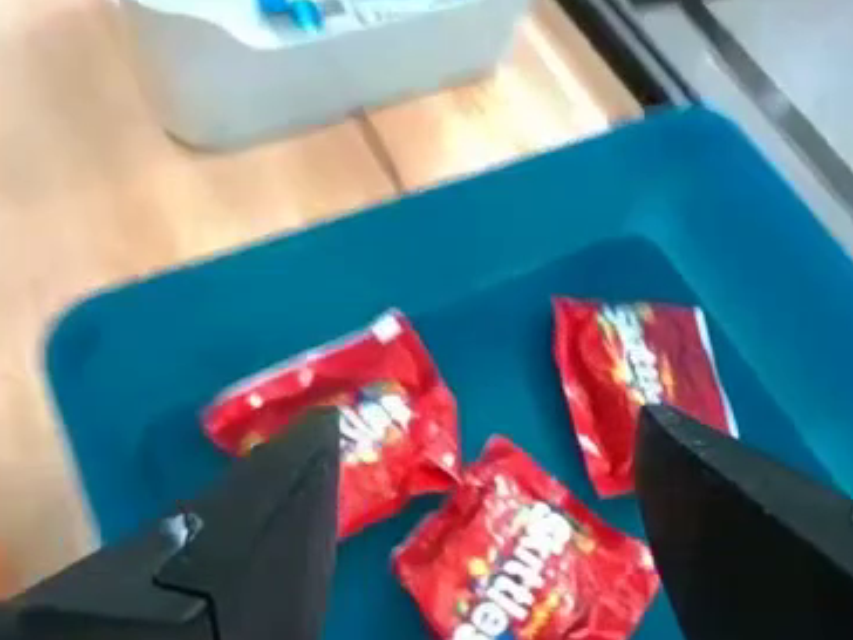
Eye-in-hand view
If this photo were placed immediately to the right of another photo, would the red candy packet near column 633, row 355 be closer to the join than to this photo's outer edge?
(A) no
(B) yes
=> A
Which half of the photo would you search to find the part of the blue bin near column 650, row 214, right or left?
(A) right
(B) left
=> A
